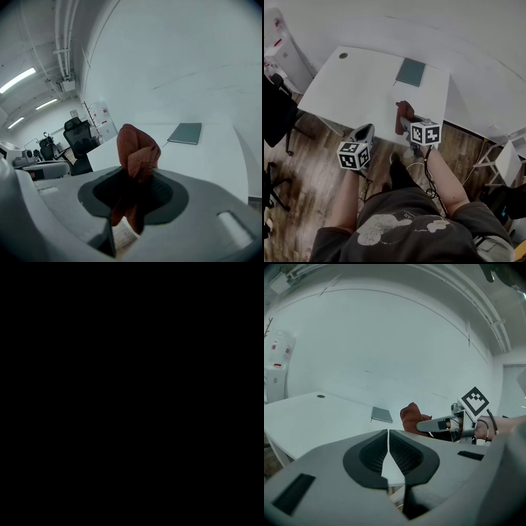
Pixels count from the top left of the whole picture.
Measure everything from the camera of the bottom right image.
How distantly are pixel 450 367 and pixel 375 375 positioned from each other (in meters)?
0.933

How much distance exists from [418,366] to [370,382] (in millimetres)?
520

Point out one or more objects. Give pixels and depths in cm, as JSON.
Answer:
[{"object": "notebook", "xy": [382, 414], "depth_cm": 60.4}]

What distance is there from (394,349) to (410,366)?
233 millimetres

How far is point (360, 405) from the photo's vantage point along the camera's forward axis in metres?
0.643

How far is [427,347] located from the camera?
758 mm

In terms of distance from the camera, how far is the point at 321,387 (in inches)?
22.94

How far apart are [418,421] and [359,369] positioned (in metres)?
0.670

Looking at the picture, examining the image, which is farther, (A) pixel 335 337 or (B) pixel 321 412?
(A) pixel 335 337

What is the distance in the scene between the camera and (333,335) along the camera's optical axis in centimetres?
53.6

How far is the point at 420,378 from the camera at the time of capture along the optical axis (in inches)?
31.09

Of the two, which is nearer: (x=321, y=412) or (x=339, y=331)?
(x=321, y=412)

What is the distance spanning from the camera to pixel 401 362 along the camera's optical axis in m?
0.723

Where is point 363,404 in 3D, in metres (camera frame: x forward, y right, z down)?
(0.699, -0.295, 0.087)

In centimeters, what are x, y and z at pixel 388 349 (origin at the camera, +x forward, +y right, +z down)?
(67.9, -5.6, -44.4)

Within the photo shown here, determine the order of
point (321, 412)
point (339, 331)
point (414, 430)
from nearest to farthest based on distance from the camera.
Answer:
1. point (414, 430)
2. point (321, 412)
3. point (339, 331)

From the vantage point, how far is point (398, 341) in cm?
68.7

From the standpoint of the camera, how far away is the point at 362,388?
682 mm
